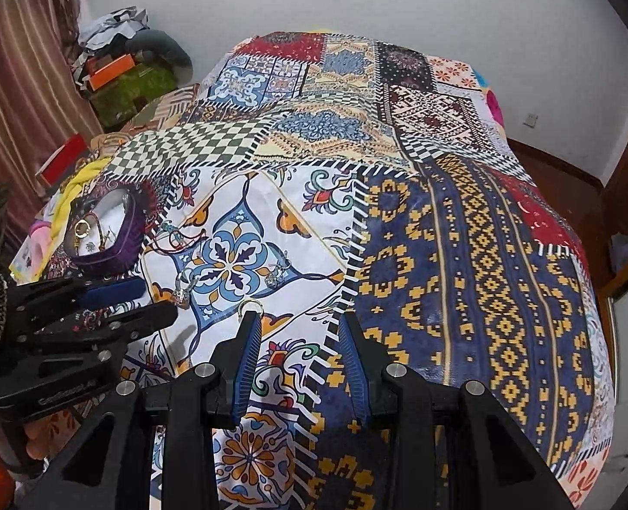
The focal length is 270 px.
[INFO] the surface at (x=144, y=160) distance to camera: 30.3 centimetres.
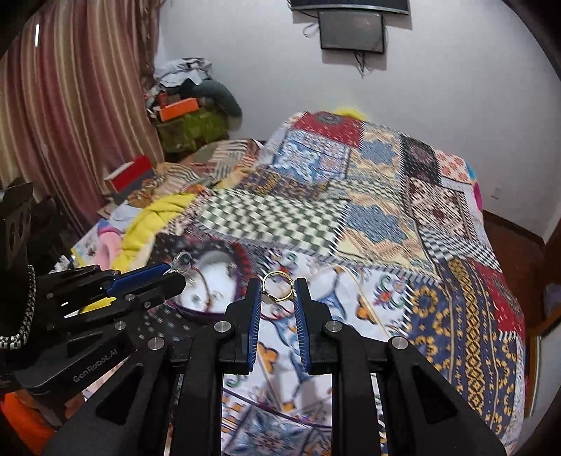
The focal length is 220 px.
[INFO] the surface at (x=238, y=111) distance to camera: 155.1 centimetres.
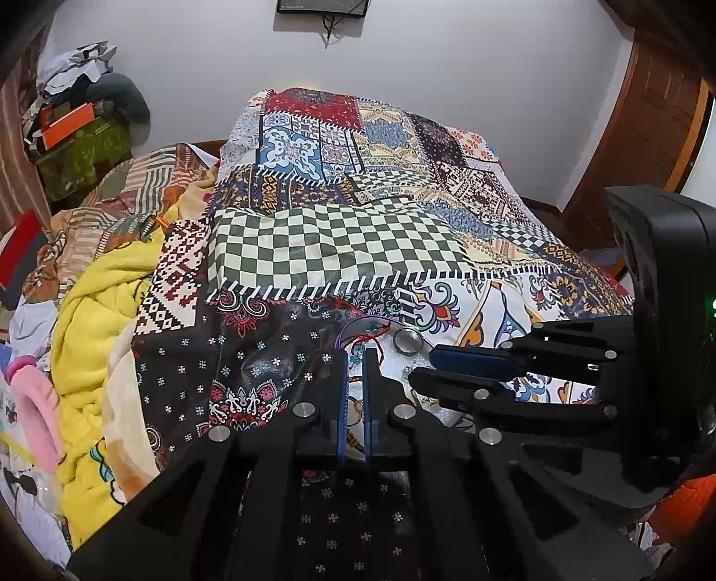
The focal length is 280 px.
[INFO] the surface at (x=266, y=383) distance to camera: 17.5 centimetres.
